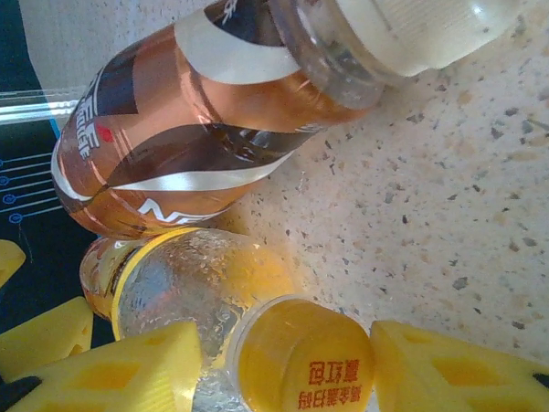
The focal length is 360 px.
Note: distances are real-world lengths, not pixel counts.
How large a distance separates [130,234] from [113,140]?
0.133 feet

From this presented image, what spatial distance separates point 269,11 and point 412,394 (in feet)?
0.243

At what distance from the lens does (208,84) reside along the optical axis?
7.2 cm

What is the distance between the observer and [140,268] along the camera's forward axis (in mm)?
123

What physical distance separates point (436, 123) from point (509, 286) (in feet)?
0.127

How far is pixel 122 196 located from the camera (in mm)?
103

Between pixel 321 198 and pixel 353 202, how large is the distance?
0.014 metres

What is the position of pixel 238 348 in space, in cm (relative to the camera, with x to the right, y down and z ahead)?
(-0.8, 3.3, 8.3)

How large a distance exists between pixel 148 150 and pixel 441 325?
87 millimetres

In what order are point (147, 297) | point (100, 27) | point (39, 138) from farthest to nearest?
point (39, 138), point (100, 27), point (147, 297)

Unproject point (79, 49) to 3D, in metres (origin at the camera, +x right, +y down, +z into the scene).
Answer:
(-0.173, -0.138, 0.315)

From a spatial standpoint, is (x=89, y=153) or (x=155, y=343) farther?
(x=89, y=153)

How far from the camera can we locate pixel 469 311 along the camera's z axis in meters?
0.085

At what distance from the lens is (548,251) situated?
68 mm

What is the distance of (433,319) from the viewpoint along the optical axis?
0.094m

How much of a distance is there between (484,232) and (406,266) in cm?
2.4

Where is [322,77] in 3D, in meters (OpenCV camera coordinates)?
(0.008, -0.023, 0.063)

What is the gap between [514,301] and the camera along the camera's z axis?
0.076 meters

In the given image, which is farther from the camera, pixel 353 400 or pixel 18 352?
pixel 18 352

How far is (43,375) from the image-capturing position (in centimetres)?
6.5

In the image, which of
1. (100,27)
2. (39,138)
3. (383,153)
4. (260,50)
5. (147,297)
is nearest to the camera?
(260,50)

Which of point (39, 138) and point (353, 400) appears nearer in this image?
point (353, 400)

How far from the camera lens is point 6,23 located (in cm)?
53.4
